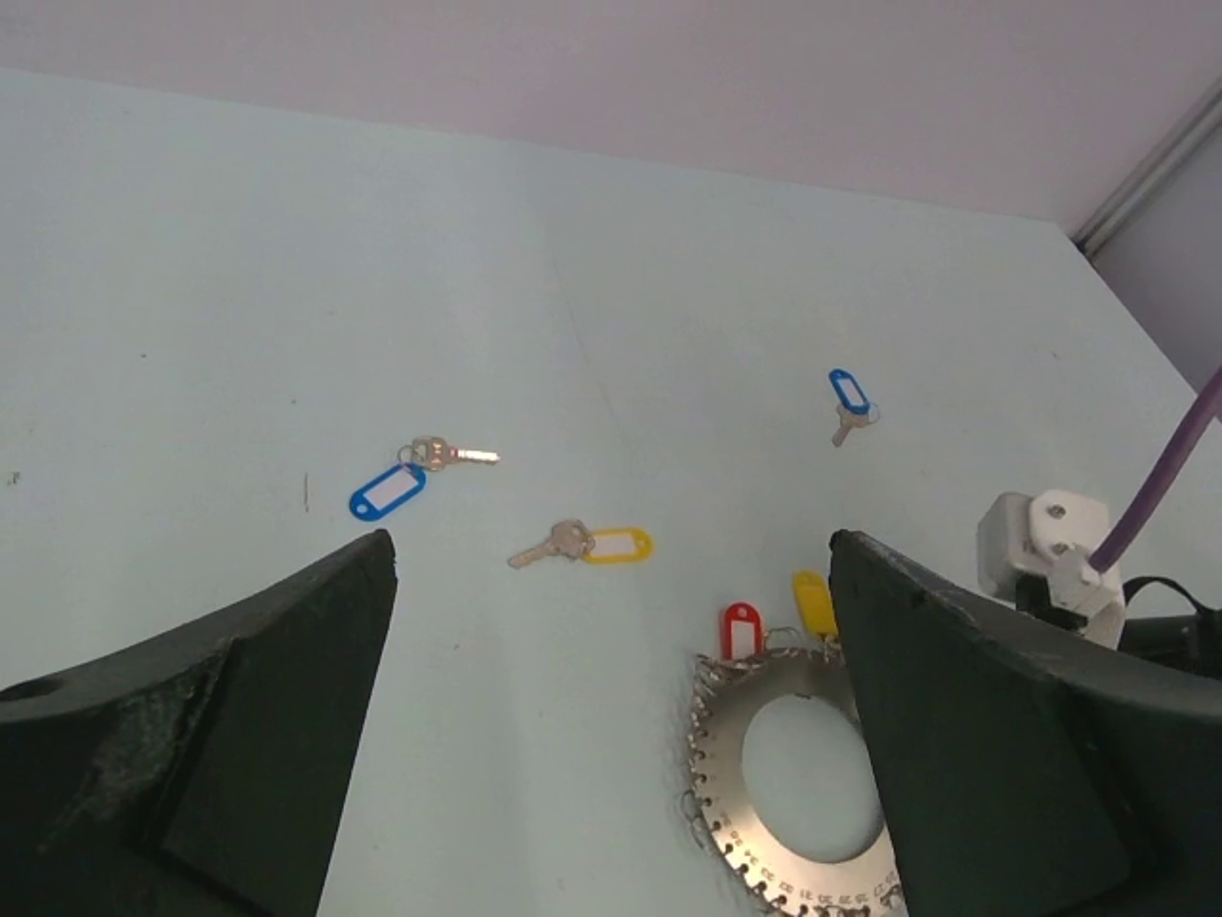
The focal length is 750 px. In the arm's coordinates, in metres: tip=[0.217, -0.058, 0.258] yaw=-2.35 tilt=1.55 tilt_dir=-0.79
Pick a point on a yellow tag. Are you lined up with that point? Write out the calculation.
Yellow tag: at (617, 545)
Where the gripper would land if it went straight down: (466, 833)
Gap right in the image ≈ 0.072 m
Gap up in the image ≈ 0.166 m
Image right, in the arm's axes = (cos(yaw), sin(yaw)) = (cos(-2.35), sin(-2.35)) = (-0.703, -0.711)
Image up, in the arm's axes = (-sin(yaw), cos(yaw)) = (0.711, -0.703)
Move = gap right * image right + gap up * image up = 0.072 * (-0.703, -0.711) + 0.166 * (0.711, -0.703) = (0.067, -0.168) m
Target = tip + move = (0.217, -0.058) + (0.067, -0.168) = (0.284, -0.226) m
Length of the move = sqrt(0.067^2 + (-0.168)^2) = 0.181 m
Lined up (within 0.02 m)? 0.181 >= 0.02, so no
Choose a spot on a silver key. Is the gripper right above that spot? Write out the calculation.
Silver key: at (569, 539)
Where the gripper would land if it went straight down: (466, 833)
Gap right in the image ≈ 0.043 m
Gap up in the image ≈ 0.164 m
Image right, in the arm's axes = (cos(yaw), sin(yaw)) = (cos(-2.35), sin(-2.35)) = (-0.703, -0.711)
Image up, in the arm's axes = (-sin(yaw), cos(yaw)) = (0.711, -0.703)
Move = gap right * image right + gap up * image up = 0.043 * (-0.703, -0.711) + 0.164 * (0.711, -0.703) = (0.086, -0.146) m
Target = tip + move = (0.217, -0.058) + (0.086, -0.146) = (0.303, -0.204) m
Length of the move = sqrt(0.086^2 + (-0.146)^2) = 0.169 m
Lined up (within 0.02 m)? 0.169 >= 0.02, so no
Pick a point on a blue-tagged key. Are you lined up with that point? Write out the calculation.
Blue-tagged key: at (392, 488)
Where the gripper would land if it went straight down: (466, 833)
Gap right in the image ≈ -0.065 m
Gap up in the image ≈ 0.182 m
Image right, in the arm's axes = (cos(yaw), sin(yaw)) = (cos(-2.35), sin(-2.35)) = (-0.703, -0.711)
Image up, in the arm's axes = (-sin(yaw), cos(yaw)) = (0.711, -0.703)
Move = gap right * image right + gap up * image up = -0.065 * (-0.703, -0.711) + 0.182 * (0.711, -0.703) = (0.175, -0.082) m
Target = tip + move = (0.217, -0.058) + (0.175, -0.082) = (0.392, -0.140) m
Length of the move = sqrt(0.175^2 + (-0.082)^2) = 0.193 m
Lined up (within 0.02 m)? 0.193 >= 0.02, so no
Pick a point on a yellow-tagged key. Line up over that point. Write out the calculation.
Yellow-tagged key: at (812, 593)
Where the gripper would land if it went straight down: (466, 833)
Gap right in the image ≈ 0.202 m
Gap up in the image ≈ 0.151 m
Image right, in the arm's axes = (cos(yaw), sin(yaw)) = (cos(-2.35), sin(-2.35)) = (-0.703, -0.711)
Image up, in the arm's axes = (-sin(yaw), cos(yaw)) = (0.711, -0.703)
Move = gap right * image right + gap up * image up = 0.202 * (-0.703, -0.711) + 0.151 * (0.711, -0.703) = (-0.035, -0.250) m
Target = tip + move = (0.217, -0.058) + (-0.035, -0.250) = (0.182, -0.308) m
Length of the move = sqrt((-0.035)^2 + (-0.250)^2) = 0.252 m
Lined up to begin with (within 0.02 m)? 0.252 >= 0.02, so no
